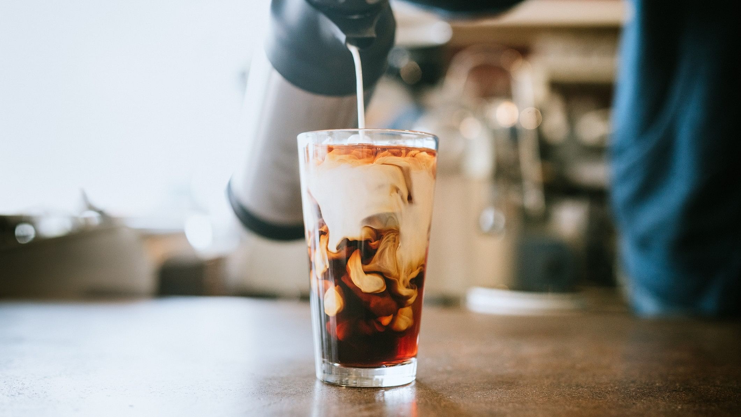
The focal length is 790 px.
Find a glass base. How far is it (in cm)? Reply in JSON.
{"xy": [368, 375], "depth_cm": 45.9}
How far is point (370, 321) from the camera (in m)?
0.460
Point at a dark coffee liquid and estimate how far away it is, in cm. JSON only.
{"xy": [368, 277], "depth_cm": 45.9}
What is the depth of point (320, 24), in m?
0.511
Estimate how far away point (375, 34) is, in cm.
50.6
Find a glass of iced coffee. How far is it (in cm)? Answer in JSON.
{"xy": [368, 249], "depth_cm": 45.8}
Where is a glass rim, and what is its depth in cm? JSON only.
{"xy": [375, 130], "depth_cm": 45.4}
